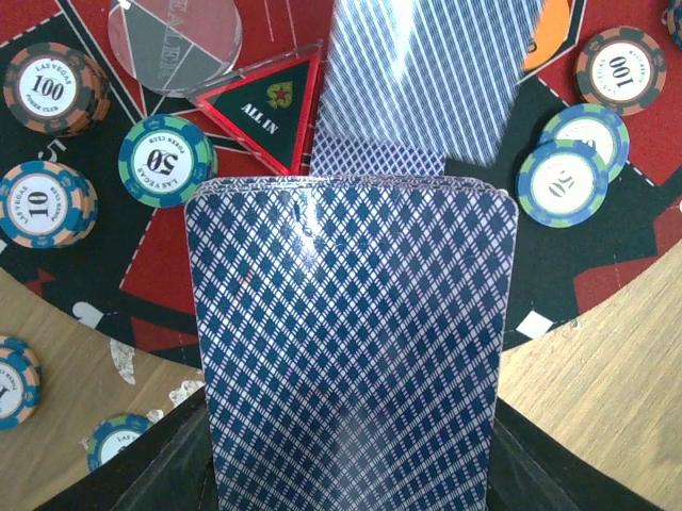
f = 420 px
Prompt: how about pixel (237, 241), is it farther than 10 centimetres from the camera
Response: No.

Prompt: camera to pixel (167, 330) distance pls
Response: About 20.1 centimetres.

Prompt: Can you tell if pixel (342, 339) is more than 15 centimetres away from the camera?
Response: No.

Prompt: What depth does the camera see pixel (173, 274) at?
Response: It's roughly 20.0 centimetres from the lens.

Prompt: What's the distance from my viewpoint to pixel (111, 35)?
Response: About 19.2 centimetres from the camera.

